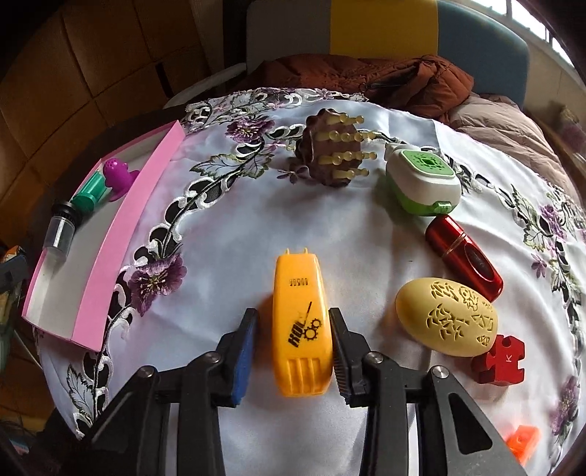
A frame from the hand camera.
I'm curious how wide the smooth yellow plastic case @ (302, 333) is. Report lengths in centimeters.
I'd estimate 2.4 centimeters.
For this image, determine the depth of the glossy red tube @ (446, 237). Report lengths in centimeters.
Depth: 12.4 centimeters.
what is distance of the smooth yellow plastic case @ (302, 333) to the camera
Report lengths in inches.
It's about 3.6 inches away.
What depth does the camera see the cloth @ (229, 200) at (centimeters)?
It's 18.0 centimeters away.
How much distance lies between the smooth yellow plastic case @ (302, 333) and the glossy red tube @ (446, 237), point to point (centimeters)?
Just about 11.3 centimeters.
